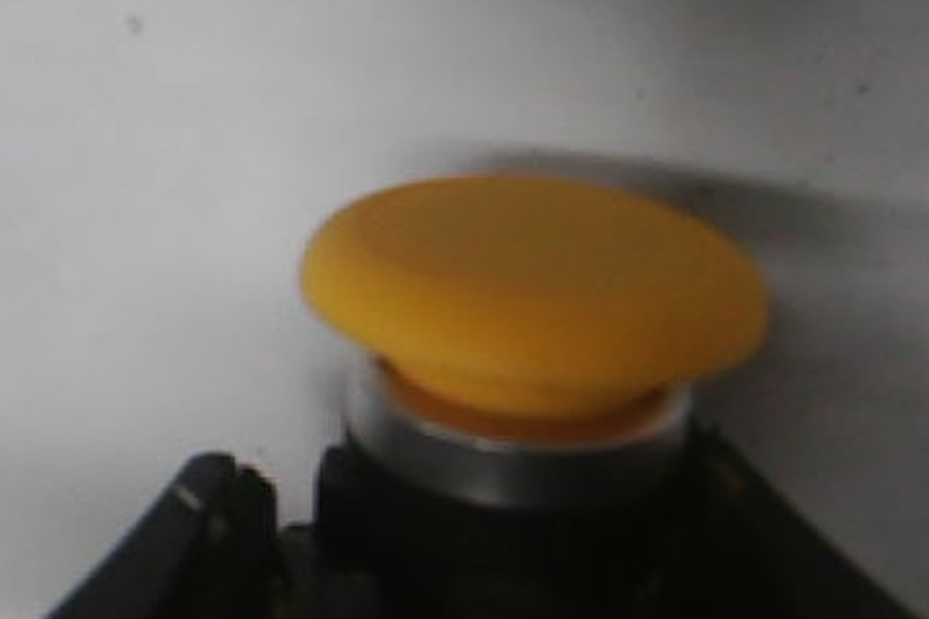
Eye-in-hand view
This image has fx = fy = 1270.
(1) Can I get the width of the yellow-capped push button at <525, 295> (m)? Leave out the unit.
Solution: 0.038
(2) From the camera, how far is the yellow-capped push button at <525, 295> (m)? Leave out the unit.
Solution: 0.099
